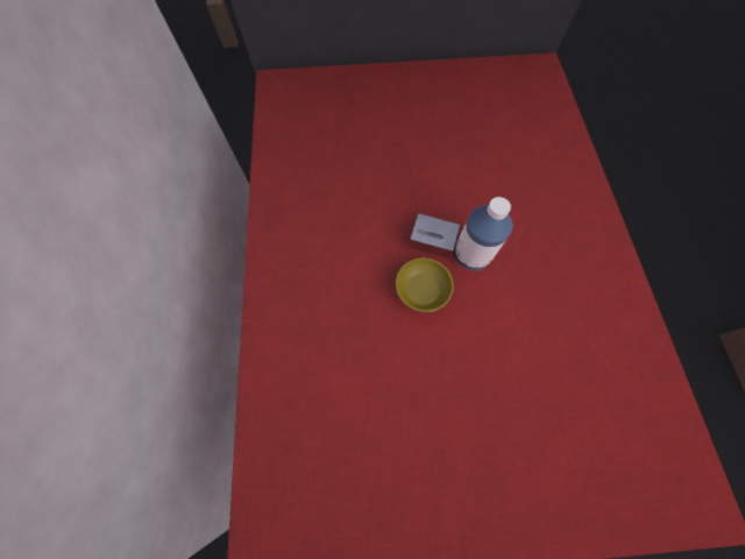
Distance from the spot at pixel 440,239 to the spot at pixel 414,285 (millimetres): 98
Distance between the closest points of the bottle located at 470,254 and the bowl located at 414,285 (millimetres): 38
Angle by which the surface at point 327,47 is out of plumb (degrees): 0
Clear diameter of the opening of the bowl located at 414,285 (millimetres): 93
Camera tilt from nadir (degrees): 22
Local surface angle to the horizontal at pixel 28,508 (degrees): 90
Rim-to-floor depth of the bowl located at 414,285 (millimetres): 24
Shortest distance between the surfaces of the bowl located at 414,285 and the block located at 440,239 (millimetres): 26
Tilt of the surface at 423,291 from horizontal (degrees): 0
